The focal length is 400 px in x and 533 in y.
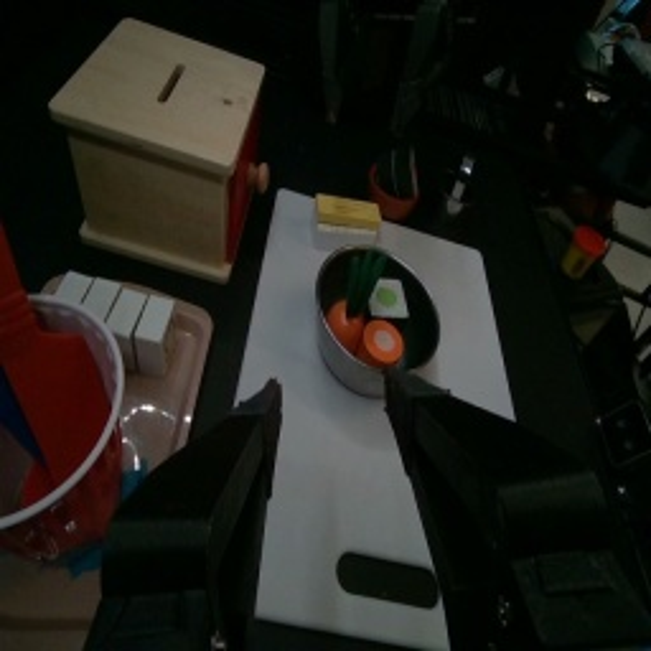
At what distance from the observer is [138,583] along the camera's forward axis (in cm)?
6.8

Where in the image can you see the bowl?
(375, 324)

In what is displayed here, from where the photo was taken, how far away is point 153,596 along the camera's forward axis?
2.70 inches

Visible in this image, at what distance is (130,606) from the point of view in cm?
6.8

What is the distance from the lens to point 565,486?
2.90 inches

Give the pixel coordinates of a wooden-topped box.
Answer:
[166,115]

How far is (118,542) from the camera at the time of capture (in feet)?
0.227

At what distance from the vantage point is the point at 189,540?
69 millimetres

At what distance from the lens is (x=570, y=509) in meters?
0.072
